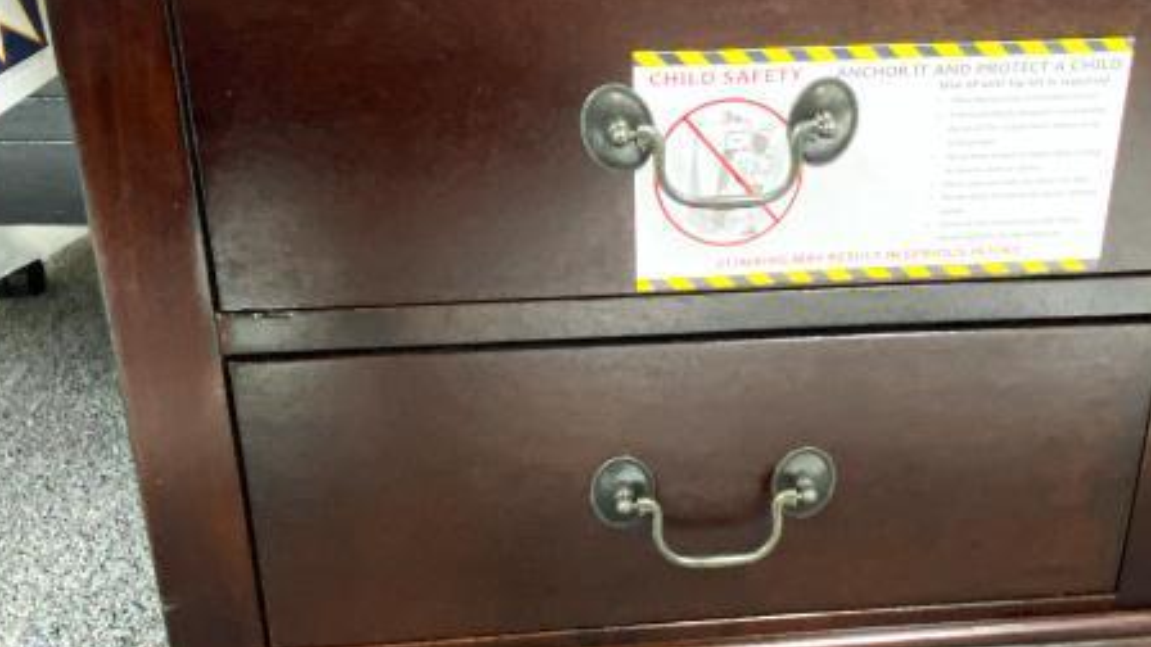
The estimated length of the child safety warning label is 7.4 inches.
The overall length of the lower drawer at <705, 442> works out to 14.8 inches.
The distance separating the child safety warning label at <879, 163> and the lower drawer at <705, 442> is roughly 5.5 inches.
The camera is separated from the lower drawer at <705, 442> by 22.2 inches.
